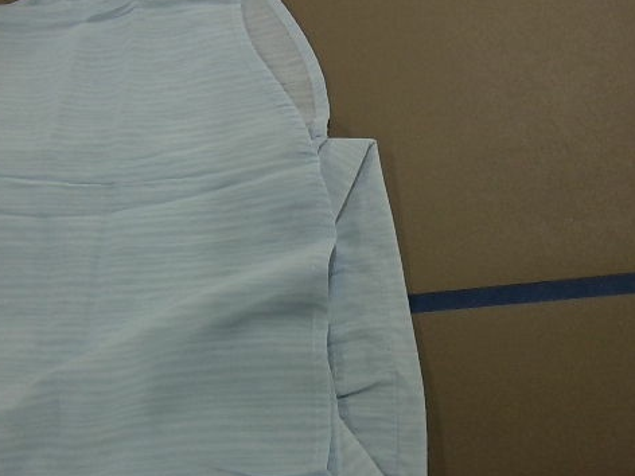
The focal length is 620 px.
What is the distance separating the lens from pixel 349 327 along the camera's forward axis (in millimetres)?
308

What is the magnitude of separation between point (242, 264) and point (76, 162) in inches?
5.75

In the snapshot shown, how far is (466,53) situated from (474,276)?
0.450 ft

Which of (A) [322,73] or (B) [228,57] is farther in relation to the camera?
(B) [228,57]

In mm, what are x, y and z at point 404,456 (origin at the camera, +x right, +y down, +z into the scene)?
(39, 99, 279)

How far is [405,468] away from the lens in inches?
10.89

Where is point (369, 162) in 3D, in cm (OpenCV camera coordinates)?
(2.9, -4.2, 34.7)

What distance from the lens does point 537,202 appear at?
31.5cm

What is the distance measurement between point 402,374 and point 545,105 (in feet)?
0.536

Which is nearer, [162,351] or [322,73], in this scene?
[162,351]

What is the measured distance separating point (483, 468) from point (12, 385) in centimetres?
25.5

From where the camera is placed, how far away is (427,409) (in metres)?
0.288

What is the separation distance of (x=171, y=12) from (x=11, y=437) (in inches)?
11.50

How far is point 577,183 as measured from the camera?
31.4 centimetres

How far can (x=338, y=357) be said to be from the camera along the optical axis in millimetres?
304

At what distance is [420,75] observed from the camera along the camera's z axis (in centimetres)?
36.4

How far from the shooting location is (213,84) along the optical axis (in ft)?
1.319

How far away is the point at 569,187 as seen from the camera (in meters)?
0.314

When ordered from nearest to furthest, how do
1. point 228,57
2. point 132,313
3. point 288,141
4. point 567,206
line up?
point 567,206 → point 132,313 → point 288,141 → point 228,57

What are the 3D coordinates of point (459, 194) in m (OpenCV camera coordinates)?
(0.074, -0.023, 0.328)

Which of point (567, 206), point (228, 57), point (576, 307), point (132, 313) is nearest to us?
point (576, 307)

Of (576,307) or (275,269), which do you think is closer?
(576,307)

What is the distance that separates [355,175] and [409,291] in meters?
0.073
